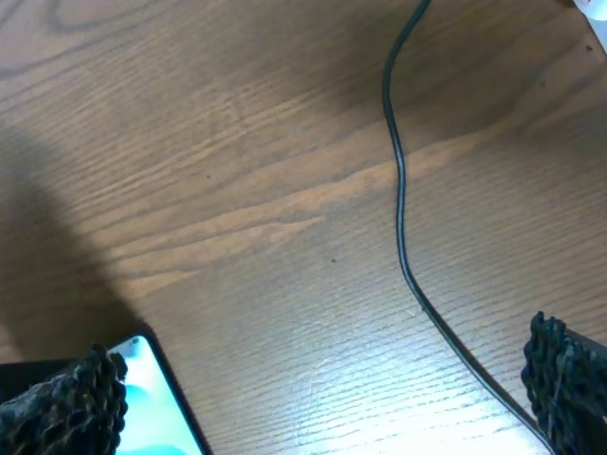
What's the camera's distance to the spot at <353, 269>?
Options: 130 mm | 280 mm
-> 280 mm
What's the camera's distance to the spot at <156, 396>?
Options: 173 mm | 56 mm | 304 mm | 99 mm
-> 304 mm
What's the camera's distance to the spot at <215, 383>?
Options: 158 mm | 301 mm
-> 301 mm
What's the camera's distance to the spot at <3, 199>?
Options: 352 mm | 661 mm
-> 352 mm
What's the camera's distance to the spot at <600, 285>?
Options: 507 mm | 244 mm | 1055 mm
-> 244 mm
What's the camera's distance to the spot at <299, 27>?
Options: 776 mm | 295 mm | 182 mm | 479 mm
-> 295 mm
